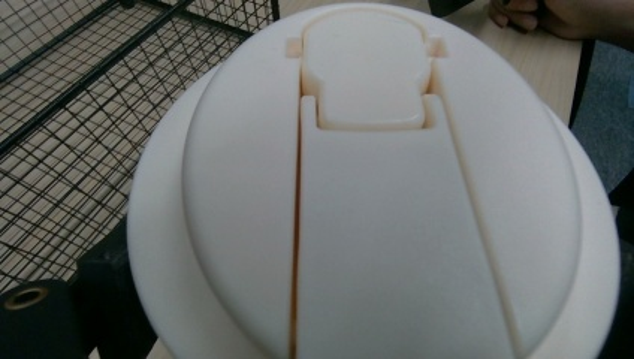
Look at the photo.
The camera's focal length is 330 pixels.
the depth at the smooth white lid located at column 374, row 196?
5.7 centimetres
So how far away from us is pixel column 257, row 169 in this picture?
6.1 centimetres
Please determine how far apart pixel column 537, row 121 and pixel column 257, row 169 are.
5.8 centimetres
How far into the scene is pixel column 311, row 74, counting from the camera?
7.2 centimetres
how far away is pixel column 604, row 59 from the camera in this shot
118.9 centimetres
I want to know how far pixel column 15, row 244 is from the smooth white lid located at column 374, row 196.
28.2 centimetres
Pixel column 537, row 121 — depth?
6.7 centimetres
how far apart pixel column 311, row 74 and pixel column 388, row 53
1.9 centimetres
